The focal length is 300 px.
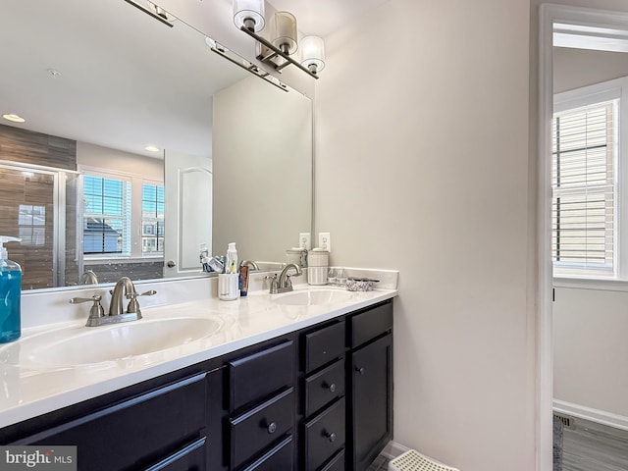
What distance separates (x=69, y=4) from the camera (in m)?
1.02

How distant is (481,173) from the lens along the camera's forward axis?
140 cm

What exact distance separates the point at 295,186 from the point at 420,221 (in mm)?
822

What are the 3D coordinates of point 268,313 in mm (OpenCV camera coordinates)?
(-177, 303, 1160)

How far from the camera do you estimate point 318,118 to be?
202cm

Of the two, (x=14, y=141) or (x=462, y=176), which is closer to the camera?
(x=14, y=141)

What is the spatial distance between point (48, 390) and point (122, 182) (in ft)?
2.66

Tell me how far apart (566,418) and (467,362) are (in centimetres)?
121

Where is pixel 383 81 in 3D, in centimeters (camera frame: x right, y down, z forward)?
(40, -89, 172)

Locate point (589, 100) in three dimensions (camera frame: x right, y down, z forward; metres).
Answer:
(1.90, -0.93, 2.06)

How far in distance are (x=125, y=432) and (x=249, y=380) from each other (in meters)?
0.32

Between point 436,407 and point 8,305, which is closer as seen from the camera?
point 8,305

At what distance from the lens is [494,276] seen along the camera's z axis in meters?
1.37

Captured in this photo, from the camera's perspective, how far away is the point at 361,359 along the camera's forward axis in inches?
53.1

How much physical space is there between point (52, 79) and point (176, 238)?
26.6 inches

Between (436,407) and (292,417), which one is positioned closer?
(292,417)

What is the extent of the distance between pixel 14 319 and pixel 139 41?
107 centimetres

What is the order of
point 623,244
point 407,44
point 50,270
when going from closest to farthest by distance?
point 50,270
point 407,44
point 623,244

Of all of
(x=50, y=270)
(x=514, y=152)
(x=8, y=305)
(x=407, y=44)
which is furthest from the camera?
(x=407, y=44)

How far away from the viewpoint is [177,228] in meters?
1.32

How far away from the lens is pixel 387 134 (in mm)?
1696

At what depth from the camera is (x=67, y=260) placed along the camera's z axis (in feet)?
3.32

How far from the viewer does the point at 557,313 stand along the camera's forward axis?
6.83 ft
